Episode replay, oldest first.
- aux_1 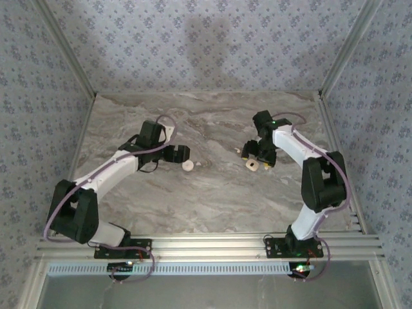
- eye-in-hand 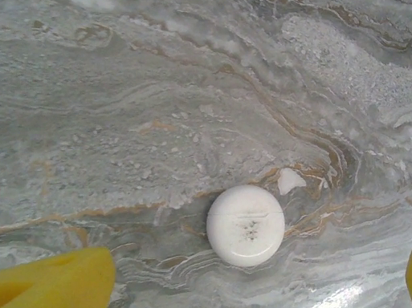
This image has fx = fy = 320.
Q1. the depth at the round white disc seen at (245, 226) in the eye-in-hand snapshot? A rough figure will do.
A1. Roughly 19 centimeters

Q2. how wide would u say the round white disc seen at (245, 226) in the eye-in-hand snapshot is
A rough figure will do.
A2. Roughly 5 centimeters

